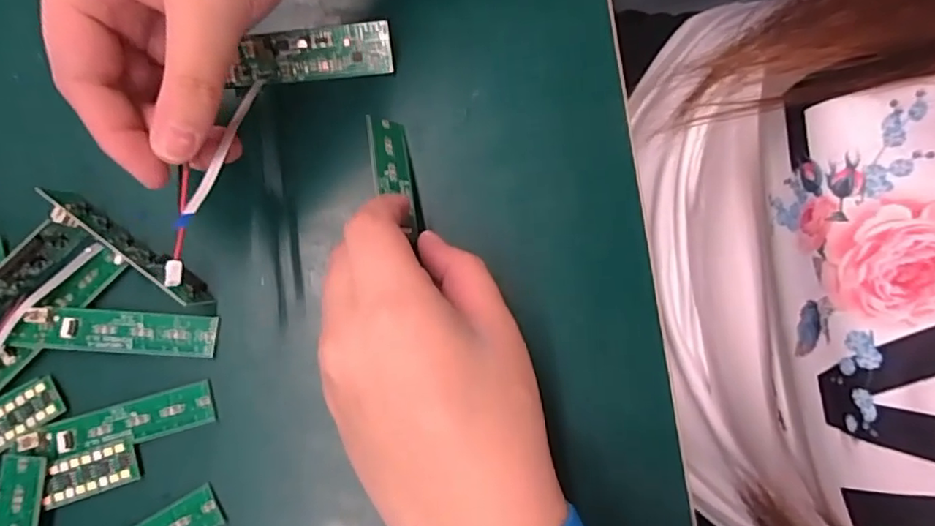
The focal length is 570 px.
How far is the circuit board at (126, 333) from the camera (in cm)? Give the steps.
Edge pixels: (17, 326), (217, 337)
True size ~ 8.5 cm
Apparent size = sqrt((217 - 17)**2 + (337 - 326)**2) = 200 px
Distance = focal length * true size / apparent size = 570 * 8.5 / 200 = 24.2 cm
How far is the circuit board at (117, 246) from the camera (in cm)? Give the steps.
Edge pixels: (41, 189), (210, 304)
True size ~ 8.8 cm
Apparent size = sqrt((210 - 41)**2 + (304 - 189)**2) = 204 px
Distance = focal length * true size / apparent size = 570 * 8.8 / 204 = 24.6 cm
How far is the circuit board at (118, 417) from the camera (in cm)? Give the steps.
Edge pixels: (18, 451), (213, 397)
True size ~ 8.3 cm
Apparent size = sqrt((213 - 18)**2 + (451 - 397)**2) = 202 px
Distance = focal length * true size / apparent size = 570 * 8.3 / 202 = 23.4 cm
